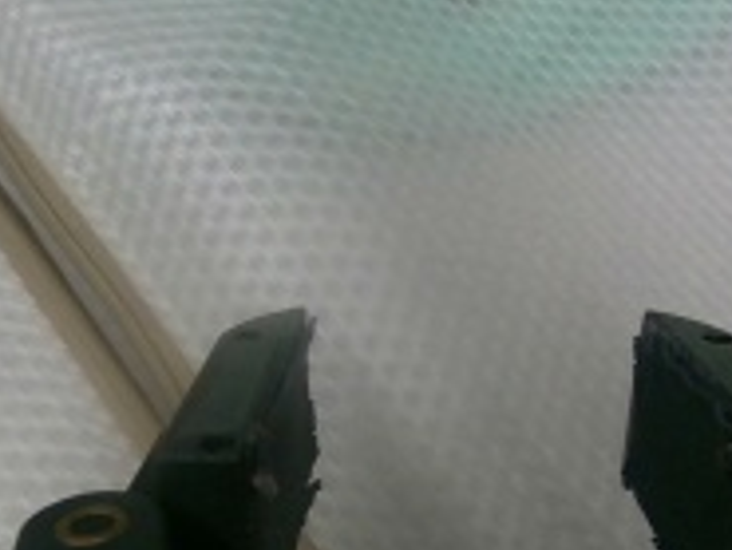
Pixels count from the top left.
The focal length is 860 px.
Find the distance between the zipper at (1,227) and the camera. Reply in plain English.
In camera coordinates, the zipper at (1,227) has a depth of 15.6cm.

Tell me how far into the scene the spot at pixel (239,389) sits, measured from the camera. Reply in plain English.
From where the picture was taken, the spot at pixel (239,389) is about 8.4cm away.

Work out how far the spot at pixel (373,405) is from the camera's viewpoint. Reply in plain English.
In this image, the depth of the spot at pixel (373,405) is roughly 13.8cm.

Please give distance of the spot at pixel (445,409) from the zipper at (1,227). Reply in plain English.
From the spot at pixel (445,409) to the zipper at (1,227) it is 8.5cm.

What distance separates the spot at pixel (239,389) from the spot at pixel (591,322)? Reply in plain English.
The estimated distance from the spot at pixel (591,322) to the spot at pixel (239,389) is 8.2cm.

